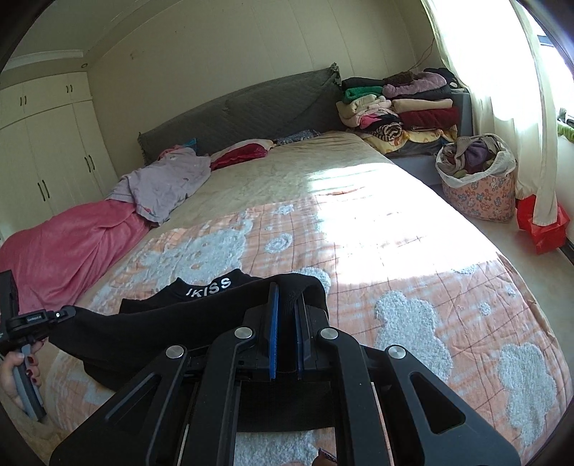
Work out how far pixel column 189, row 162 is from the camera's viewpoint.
149 centimetres
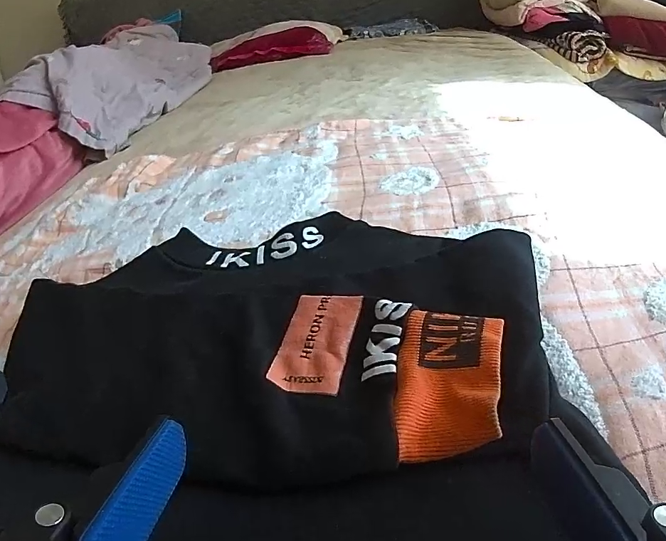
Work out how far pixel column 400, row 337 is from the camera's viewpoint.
23 centimetres
